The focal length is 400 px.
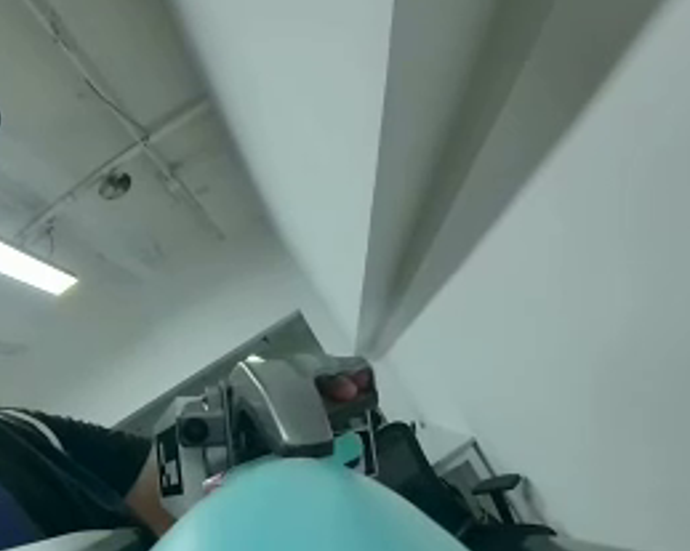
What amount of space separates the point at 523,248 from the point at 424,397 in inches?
69.30

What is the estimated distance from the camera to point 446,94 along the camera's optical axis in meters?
0.541

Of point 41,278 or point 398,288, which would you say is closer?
point 398,288

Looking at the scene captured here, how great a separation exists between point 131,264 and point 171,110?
5.125ft

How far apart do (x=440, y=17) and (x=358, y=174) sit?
0.328 metres

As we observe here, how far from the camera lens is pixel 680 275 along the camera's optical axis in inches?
14.92

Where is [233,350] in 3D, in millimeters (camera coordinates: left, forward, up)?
(972, 3363, -633)

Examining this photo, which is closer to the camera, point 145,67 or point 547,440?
point 547,440

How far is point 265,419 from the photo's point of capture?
171 mm

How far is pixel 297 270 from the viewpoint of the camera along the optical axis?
3.537 m

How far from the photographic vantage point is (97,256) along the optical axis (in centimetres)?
301.7

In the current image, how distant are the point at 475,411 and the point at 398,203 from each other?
97.5 cm

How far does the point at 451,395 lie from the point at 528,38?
147.5 cm

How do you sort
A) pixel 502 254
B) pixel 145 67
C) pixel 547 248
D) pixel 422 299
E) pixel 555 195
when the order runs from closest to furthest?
1. pixel 555 195
2. pixel 547 248
3. pixel 502 254
4. pixel 422 299
5. pixel 145 67

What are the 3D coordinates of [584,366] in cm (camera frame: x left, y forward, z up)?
(-42.2, 63.9, -14.6)

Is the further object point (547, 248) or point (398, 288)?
point (398, 288)

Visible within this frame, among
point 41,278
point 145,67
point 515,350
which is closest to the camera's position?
point 515,350

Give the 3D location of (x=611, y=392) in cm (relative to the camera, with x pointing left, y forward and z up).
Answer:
(-45.0, 59.1, -18.1)

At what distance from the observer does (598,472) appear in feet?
2.433

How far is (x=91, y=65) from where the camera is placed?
1.598 m

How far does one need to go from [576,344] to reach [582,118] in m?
0.387

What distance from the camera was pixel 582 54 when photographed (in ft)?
1.212

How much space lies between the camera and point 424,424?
2.646 m
